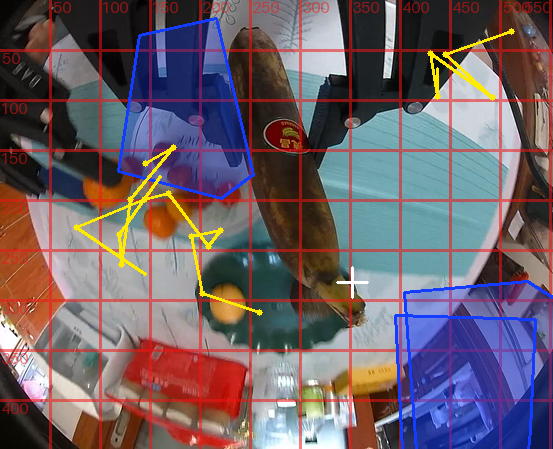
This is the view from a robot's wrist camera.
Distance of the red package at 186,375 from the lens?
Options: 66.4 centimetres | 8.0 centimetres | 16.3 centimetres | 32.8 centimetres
32.8 centimetres
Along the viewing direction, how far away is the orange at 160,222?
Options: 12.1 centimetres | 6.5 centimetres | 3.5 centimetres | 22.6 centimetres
22.6 centimetres
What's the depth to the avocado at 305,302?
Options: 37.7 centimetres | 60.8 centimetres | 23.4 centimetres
23.4 centimetres
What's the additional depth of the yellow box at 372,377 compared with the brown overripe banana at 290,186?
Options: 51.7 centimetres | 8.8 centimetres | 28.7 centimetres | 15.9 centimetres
28.7 centimetres
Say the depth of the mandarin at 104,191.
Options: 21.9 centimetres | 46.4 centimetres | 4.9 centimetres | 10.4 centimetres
10.4 centimetres
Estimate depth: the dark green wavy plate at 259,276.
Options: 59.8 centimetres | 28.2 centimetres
28.2 centimetres
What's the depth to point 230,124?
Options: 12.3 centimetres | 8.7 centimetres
8.7 centimetres
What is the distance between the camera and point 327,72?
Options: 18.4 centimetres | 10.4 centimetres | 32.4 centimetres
18.4 centimetres
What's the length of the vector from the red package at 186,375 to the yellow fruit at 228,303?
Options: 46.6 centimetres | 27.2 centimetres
27.2 centimetres
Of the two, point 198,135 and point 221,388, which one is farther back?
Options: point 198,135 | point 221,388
point 221,388
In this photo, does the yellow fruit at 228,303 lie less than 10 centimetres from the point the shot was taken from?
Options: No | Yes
No
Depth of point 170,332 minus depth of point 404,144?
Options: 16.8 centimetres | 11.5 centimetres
16.8 centimetres
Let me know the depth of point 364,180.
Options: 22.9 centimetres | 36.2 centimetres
22.9 centimetres
